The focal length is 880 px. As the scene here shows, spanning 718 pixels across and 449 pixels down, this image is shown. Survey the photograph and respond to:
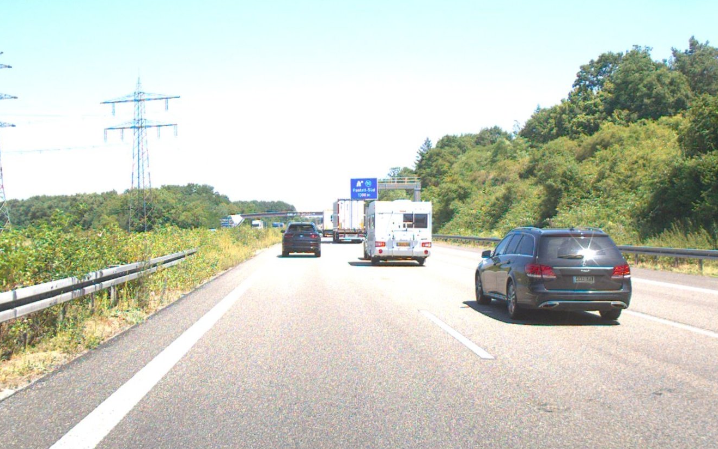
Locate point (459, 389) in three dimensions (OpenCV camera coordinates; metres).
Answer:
(0.95, 1.49, 8.37)

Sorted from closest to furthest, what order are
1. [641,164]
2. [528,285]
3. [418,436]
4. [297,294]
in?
[418,436]
[528,285]
[297,294]
[641,164]

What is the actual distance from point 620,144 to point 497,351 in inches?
2165

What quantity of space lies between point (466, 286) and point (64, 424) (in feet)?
54.1

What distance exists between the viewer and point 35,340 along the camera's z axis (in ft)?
36.4

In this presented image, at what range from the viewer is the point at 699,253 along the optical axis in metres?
30.2

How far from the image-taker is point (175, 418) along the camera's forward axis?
698cm

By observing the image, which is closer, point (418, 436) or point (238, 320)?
point (418, 436)

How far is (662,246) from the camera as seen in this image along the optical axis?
33.3 meters

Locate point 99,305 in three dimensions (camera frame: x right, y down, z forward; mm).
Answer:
(-4372, 1307, 14696)

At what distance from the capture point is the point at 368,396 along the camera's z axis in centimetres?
799

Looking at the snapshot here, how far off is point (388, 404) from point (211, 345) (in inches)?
161

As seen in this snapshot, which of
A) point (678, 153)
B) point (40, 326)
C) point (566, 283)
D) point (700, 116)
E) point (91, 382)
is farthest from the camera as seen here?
point (678, 153)

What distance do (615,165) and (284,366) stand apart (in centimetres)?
5213

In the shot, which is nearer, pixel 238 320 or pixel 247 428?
pixel 247 428

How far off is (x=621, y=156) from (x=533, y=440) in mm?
55344

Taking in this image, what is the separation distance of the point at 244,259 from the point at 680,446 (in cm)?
3275

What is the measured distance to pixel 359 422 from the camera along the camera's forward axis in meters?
7.00

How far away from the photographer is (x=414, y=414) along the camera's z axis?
23.7 ft

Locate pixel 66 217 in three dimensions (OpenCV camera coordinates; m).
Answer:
(-4.29, -0.10, 12.73)

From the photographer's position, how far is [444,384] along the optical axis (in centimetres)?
869

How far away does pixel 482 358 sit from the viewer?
34.3ft

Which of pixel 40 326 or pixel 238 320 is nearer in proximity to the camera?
pixel 40 326
